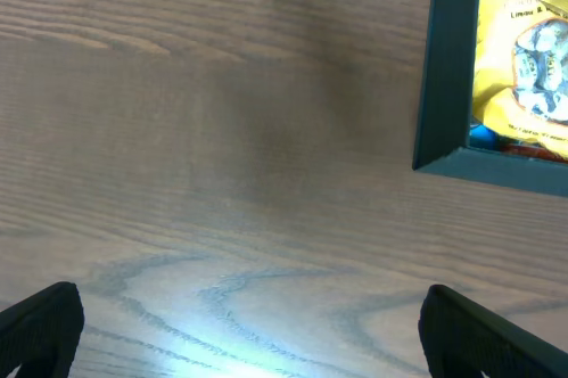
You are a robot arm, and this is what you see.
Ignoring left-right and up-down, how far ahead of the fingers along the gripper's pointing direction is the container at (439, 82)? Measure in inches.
9.1 inches in the pointing direction.

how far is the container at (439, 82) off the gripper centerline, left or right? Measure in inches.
Just about 6.2 inches right.

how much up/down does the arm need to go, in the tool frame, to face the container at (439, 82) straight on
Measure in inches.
Nudge it 0.3 inches up.

